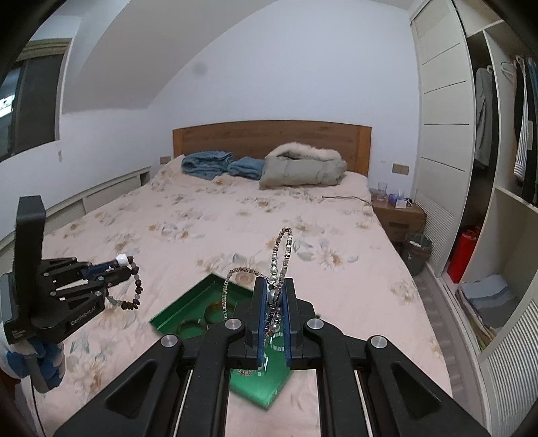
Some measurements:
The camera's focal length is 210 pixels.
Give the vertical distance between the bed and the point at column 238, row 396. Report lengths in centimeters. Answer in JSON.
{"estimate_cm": 0}
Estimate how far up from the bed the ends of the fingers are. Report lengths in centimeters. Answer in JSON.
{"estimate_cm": 27}
